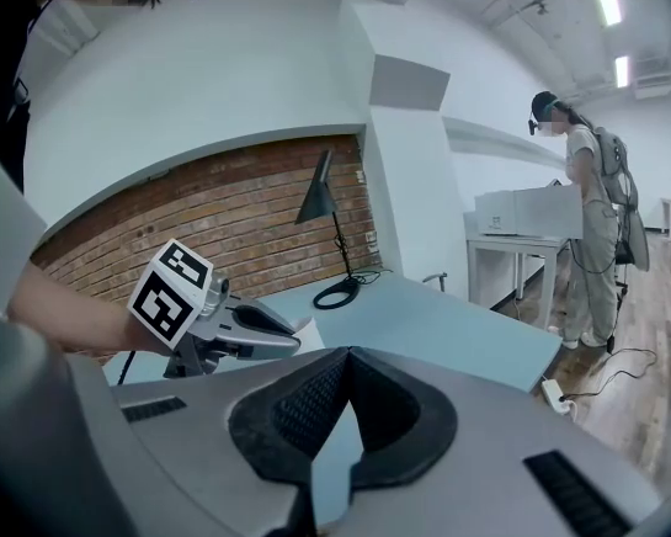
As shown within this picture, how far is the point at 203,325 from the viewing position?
174mm

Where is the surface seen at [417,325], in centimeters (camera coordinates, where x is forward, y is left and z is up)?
(38.9, -18.4, -13.1)

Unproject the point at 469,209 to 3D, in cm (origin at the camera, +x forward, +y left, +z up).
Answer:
(108.0, -94.1, 40.2)

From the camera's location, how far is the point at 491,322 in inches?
12.18

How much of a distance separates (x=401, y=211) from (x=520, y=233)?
2.380 ft

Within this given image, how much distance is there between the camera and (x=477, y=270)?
111.3 centimetres

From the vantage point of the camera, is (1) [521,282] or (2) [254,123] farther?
(1) [521,282]

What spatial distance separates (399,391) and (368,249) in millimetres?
911

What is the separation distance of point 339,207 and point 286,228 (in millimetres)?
272

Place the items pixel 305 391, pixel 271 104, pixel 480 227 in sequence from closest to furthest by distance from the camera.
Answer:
pixel 305 391, pixel 271 104, pixel 480 227

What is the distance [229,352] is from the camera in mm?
193

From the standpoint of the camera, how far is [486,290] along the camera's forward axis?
123.5 centimetres

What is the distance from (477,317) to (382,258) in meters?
0.631

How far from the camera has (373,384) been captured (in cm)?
7.8

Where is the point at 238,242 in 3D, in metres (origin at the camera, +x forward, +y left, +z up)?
(0.791, 0.441, 0.115)

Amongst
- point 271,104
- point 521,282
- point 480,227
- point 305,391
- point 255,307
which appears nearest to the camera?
point 305,391

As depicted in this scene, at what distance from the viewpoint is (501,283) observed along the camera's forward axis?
1.297 m

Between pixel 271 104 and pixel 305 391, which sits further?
pixel 271 104

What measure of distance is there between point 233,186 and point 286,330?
30.54 inches

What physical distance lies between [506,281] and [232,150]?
223.5 cm

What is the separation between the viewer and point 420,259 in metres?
0.792

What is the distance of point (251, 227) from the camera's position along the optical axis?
795mm

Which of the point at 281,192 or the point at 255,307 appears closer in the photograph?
the point at 255,307
